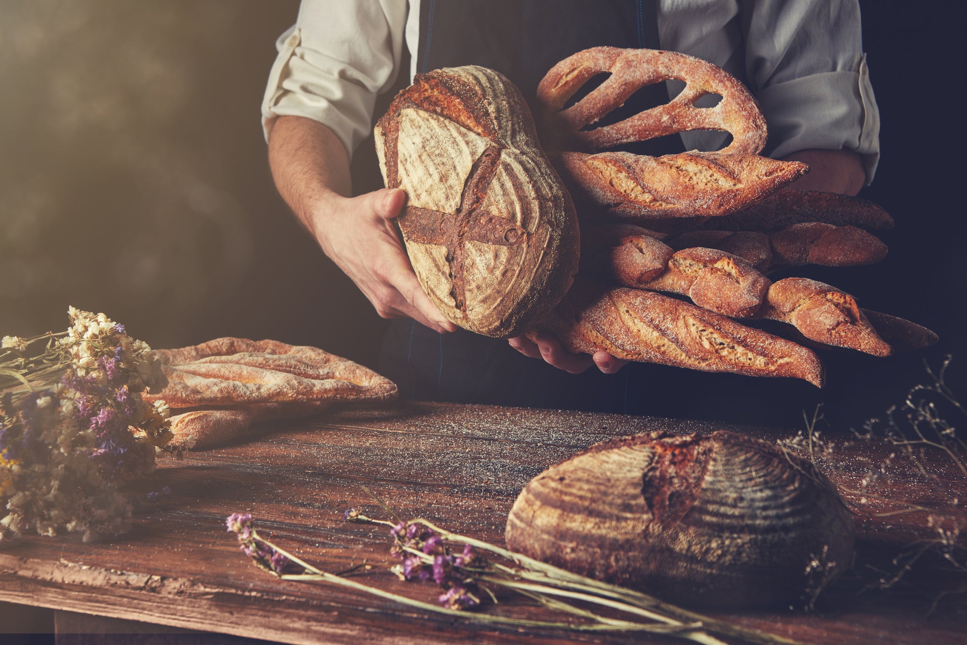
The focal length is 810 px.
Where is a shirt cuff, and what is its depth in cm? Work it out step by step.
Position in the image: (315, 93)
Edge pixels: (275, 63), (369, 132)
Size in the image = sqrt((369 - 275)**2 + (132 - 63)**2) = 117 px
Actual size ~ 12.0 cm
Distance from the camera = focal length * actual size / size in the image = 810 * 12.0 / 117 = 83.1 cm
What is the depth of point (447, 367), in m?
0.842
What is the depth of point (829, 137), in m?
0.706
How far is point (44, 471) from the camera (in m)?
0.430
